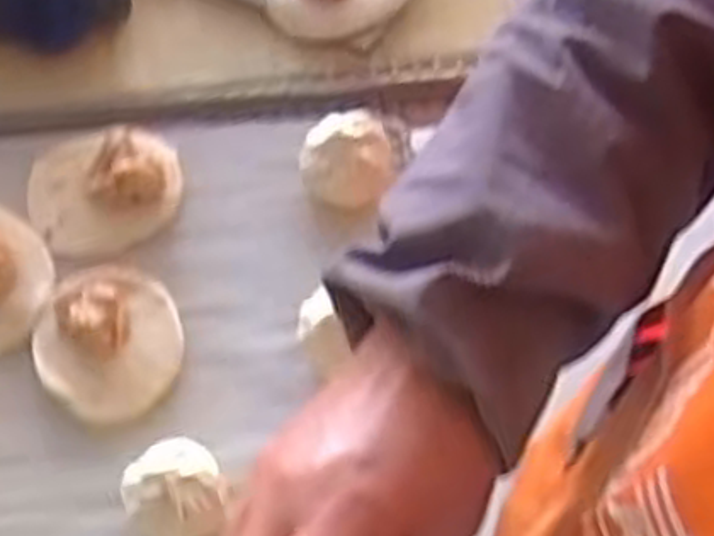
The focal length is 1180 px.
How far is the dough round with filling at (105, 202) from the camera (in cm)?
72.2
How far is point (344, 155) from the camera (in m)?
0.692
